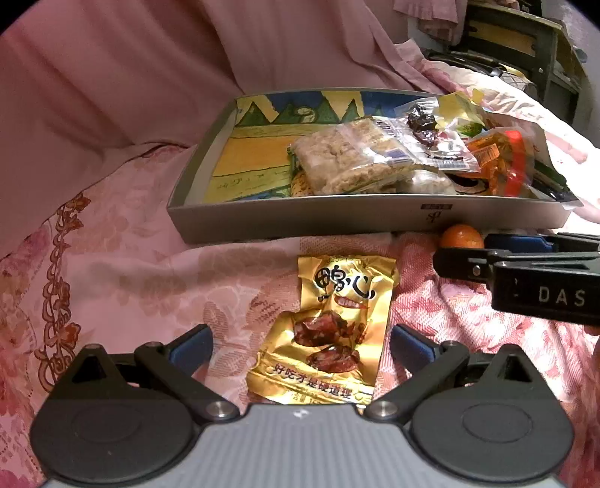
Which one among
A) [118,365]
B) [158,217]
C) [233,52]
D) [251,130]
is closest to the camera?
[118,365]

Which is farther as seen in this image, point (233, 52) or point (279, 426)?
point (233, 52)

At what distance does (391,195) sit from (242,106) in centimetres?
28.8

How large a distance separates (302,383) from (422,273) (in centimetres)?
10.5

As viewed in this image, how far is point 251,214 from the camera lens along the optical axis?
0.182 meters

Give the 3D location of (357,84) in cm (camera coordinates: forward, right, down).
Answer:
(43.0, 10.3, -32.4)

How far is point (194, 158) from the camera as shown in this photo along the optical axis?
231 millimetres

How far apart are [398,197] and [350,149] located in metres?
0.060

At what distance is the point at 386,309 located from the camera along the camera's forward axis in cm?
15.2

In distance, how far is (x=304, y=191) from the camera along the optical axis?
0.213m

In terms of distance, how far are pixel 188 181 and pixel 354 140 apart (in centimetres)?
14.2

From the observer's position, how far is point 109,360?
0.072 meters

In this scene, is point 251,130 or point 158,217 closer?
point 158,217

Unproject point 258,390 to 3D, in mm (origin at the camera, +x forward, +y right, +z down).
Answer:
(130, -22, 66)

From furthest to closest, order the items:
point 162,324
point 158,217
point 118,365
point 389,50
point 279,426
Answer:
1. point 389,50
2. point 158,217
3. point 162,324
4. point 118,365
5. point 279,426

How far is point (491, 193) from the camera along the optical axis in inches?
8.00

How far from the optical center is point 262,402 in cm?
12.9

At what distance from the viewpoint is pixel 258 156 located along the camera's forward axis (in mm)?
282

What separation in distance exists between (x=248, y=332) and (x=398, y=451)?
0.121 m

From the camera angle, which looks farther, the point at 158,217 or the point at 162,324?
the point at 158,217

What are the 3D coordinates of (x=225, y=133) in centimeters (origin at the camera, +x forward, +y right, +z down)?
(30.9, -9.4, -15.8)

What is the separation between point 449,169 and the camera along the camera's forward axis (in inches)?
7.23

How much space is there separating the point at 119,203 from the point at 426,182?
288 mm
